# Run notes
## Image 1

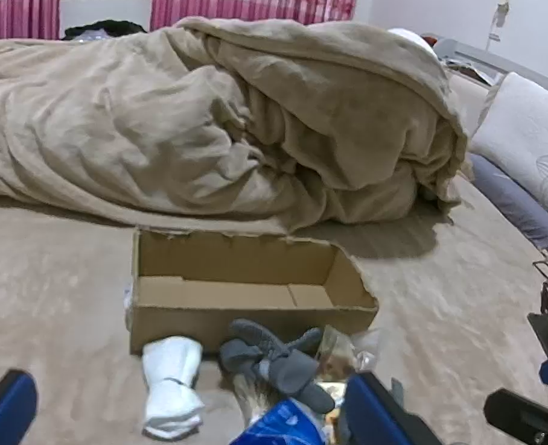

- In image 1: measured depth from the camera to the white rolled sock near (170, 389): 27.1 cm.
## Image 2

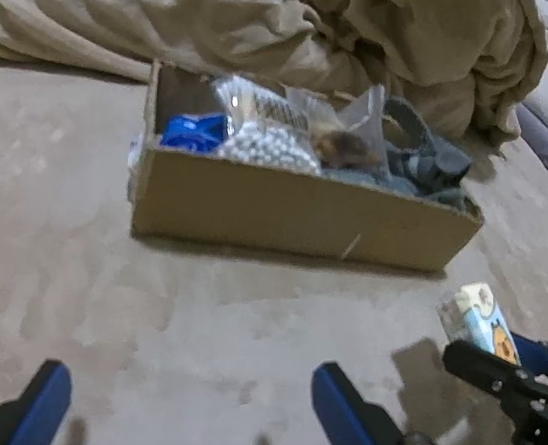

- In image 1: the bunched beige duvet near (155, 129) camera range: 46.1 cm.
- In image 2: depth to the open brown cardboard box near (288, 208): 21.2 cm.
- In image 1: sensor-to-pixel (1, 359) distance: 25.9 cm.
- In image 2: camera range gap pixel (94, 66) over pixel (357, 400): 24.4 cm.
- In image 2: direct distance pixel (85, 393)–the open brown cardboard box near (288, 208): 14.5 cm.
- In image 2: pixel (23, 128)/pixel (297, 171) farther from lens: Pixel (23, 128).
